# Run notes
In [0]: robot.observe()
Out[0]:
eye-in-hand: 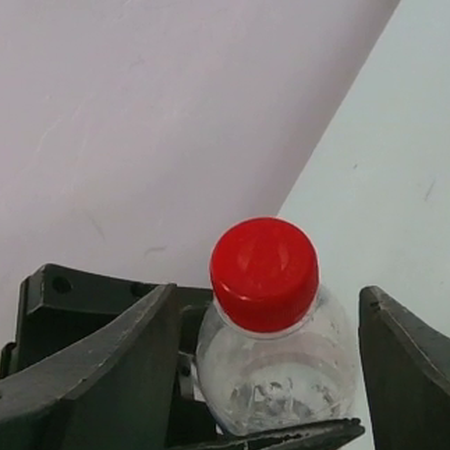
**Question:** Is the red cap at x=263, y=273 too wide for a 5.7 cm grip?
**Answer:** nope

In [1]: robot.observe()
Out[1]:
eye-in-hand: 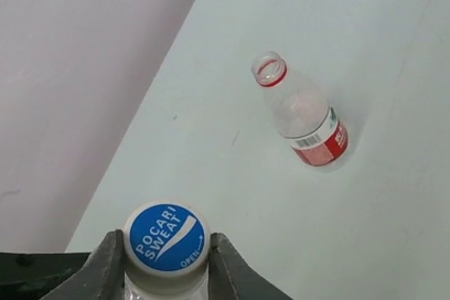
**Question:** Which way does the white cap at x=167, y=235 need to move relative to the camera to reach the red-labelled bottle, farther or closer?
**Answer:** farther

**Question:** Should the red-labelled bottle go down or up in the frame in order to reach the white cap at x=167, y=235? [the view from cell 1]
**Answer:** down

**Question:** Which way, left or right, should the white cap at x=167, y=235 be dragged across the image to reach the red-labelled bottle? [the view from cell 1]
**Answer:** right

